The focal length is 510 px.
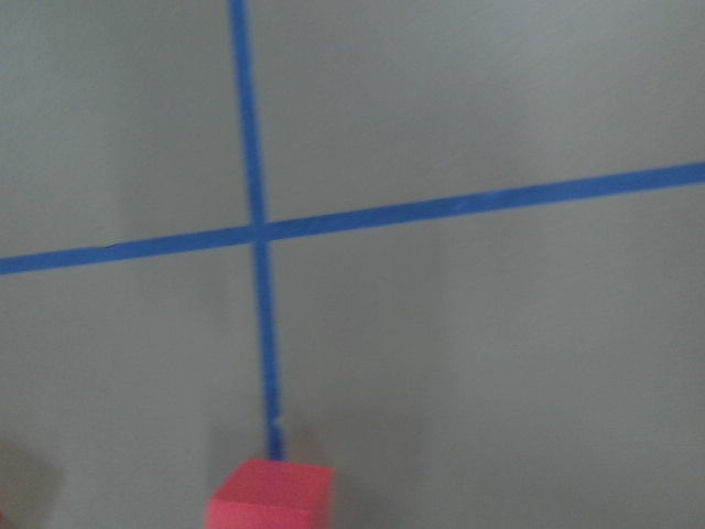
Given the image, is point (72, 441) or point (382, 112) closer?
point (382, 112)

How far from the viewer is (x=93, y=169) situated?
0.313 m

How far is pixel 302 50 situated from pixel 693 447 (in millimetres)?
305

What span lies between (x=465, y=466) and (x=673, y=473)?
10.9 centimetres

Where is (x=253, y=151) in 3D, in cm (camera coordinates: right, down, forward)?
(-5.8, -6.5, 29.7)

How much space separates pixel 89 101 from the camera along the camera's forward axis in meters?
0.312

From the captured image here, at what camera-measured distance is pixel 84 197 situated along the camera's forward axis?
0.314m

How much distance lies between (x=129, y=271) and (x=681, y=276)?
12.32 inches

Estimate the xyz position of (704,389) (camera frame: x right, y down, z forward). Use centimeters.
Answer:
(18.6, 6.7, 26.7)

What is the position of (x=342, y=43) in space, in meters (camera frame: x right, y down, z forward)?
(-0.006, -0.125, 0.289)

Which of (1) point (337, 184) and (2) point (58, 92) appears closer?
(1) point (337, 184)

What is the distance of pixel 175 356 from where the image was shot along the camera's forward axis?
308mm

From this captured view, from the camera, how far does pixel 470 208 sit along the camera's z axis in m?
0.280

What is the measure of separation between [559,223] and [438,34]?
123 mm

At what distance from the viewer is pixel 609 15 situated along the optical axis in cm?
26.9

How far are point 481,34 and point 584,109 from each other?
0.225 feet

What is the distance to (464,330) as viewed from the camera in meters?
0.284

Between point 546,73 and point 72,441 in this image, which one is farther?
point 72,441

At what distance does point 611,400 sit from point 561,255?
0.272 feet

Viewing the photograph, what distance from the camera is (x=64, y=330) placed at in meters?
0.319

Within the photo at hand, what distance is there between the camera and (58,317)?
0.319 metres
